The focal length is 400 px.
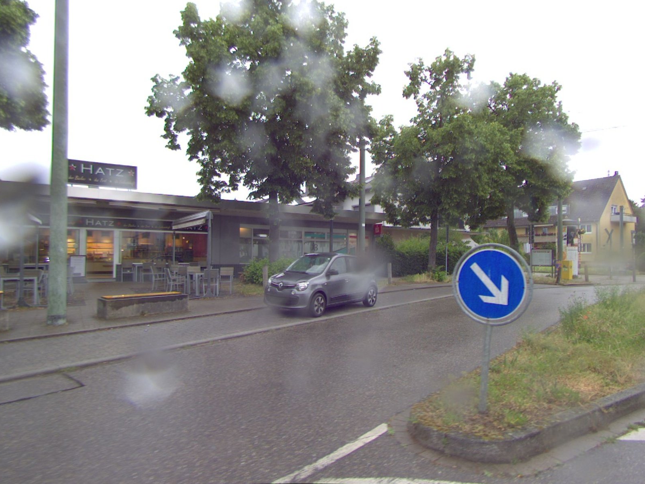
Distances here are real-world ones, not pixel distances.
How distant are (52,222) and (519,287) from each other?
27.8ft

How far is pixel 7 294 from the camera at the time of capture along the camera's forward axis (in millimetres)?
11691

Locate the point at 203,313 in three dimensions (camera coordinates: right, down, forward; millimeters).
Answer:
(-2886, 1657, 9459)

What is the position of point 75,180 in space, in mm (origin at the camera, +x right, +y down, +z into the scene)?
(-10296, -2451, 16069)

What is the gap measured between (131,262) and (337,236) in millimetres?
12346

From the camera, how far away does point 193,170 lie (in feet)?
54.3

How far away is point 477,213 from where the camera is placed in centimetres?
2555

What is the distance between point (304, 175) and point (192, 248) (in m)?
10.5

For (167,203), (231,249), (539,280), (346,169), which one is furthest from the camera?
(231,249)

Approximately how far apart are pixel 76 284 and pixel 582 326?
15.9 m

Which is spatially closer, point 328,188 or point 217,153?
point 217,153

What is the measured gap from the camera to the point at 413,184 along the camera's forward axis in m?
20.4

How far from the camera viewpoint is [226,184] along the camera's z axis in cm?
1676

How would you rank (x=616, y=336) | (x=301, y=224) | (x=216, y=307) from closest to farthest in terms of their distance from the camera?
(x=616, y=336) < (x=216, y=307) < (x=301, y=224)

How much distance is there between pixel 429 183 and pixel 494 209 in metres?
7.67

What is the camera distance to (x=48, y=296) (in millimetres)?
7779

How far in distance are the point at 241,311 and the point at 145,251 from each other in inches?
566

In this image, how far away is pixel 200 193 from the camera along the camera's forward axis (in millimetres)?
16545

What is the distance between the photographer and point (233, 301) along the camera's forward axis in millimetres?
10991

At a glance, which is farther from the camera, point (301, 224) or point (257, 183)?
point (301, 224)

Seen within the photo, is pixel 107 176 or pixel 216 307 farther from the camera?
pixel 107 176

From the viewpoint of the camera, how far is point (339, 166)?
16.9 m

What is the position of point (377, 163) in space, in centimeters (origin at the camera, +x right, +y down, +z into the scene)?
(306, -420, 2249)
